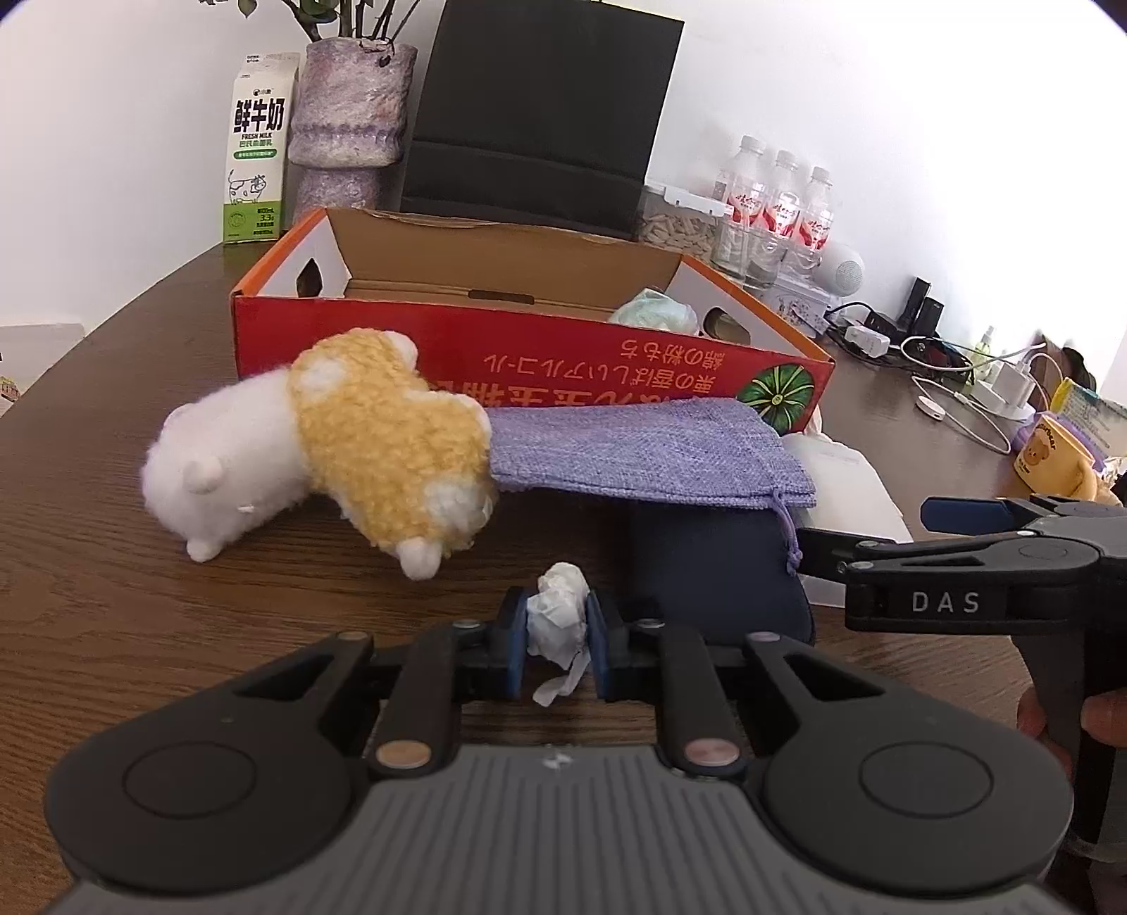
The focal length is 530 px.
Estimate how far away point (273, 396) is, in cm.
16.5
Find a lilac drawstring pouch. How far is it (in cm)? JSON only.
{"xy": [702, 449], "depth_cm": 21.4}
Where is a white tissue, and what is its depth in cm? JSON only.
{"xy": [557, 611], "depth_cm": 12.9}
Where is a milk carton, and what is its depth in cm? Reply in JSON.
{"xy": [256, 128], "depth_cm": 41.2}
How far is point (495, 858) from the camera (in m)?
0.042
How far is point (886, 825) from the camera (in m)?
0.040
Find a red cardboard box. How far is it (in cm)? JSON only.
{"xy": [542, 319], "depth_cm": 22.4}
